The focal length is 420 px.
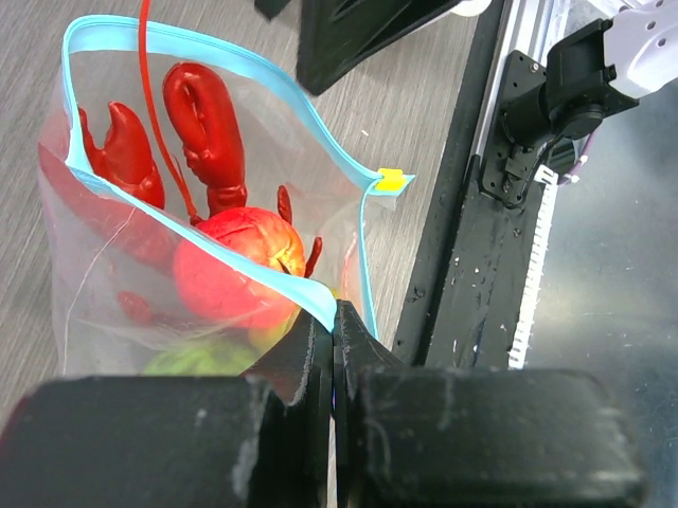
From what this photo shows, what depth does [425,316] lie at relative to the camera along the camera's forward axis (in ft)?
1.485

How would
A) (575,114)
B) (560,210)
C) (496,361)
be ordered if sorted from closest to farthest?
(575,114)
(496,361)
(560,210)

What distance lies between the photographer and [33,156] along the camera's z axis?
331mm

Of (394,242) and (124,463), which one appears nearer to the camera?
(124,463)

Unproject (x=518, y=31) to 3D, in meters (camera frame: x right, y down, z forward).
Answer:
(0.236, -0.297, 0.543)

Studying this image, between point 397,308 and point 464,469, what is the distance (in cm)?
40.7

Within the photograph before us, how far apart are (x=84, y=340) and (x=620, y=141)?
693 millimetres

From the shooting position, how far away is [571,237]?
0.531 meters

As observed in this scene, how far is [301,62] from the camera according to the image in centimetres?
17.8

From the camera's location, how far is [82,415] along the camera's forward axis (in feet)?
0.105

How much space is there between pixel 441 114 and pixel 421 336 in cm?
25.4

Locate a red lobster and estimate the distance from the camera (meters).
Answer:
[201, 126], 0.202 meters

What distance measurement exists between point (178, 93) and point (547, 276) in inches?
18.44

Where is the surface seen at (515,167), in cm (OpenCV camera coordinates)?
(20.8, -10.5, 49.2)

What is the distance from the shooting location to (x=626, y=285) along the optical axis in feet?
1.832

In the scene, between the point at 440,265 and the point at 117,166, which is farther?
the point at 440,265

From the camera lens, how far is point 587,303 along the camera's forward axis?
1.733 feet

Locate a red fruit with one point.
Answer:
[228, 294]

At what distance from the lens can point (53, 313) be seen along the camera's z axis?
32.2cm
